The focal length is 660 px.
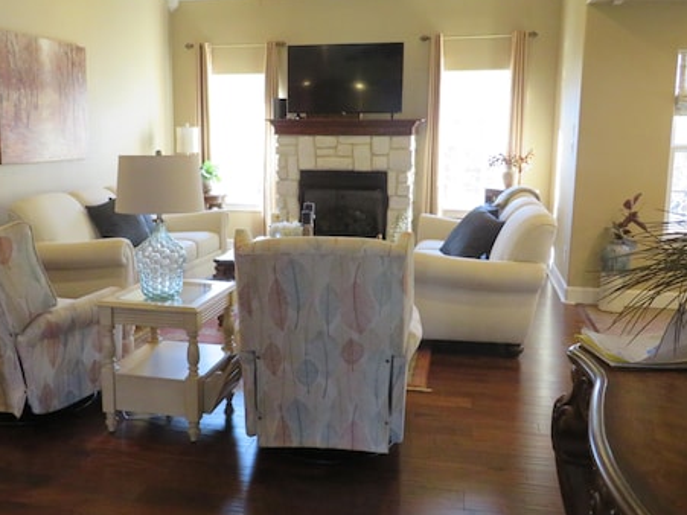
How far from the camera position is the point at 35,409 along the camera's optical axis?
9.91 ft

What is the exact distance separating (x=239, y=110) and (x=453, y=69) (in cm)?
246

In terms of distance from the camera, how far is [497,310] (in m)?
4.20

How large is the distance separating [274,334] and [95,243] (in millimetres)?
2539

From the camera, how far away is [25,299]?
292 cm

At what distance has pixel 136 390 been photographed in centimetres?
304

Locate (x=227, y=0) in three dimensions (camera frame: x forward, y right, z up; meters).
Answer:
(7.51, -1.33, 2.94)

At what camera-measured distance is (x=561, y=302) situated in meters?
5.82

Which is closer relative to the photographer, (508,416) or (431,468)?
(431,468)

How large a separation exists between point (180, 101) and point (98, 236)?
297 centimetres

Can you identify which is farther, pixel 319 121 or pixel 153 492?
pixel 319 121

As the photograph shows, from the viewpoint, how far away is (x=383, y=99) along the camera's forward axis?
716cm

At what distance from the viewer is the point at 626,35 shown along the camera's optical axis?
5.36m

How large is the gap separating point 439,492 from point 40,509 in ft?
5.09

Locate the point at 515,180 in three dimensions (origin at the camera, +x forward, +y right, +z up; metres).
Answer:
(7.13, 1.81, 0.81)

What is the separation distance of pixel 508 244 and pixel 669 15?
2.62 meters

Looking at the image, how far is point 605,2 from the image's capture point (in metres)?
5.25

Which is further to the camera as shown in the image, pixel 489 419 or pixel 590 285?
pixel 590 285

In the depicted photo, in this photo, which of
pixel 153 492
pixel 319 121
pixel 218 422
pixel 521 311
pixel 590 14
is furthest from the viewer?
pixel 319 121

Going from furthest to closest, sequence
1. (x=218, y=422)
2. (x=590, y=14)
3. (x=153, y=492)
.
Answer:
(x=590, y=14)
(x=218, y=422)
(x=153, y=492)

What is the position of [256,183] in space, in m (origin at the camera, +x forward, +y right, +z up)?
(7.82, -1.03, 0.88)

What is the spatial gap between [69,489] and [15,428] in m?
0.71

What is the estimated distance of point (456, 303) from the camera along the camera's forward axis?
13.9 feet
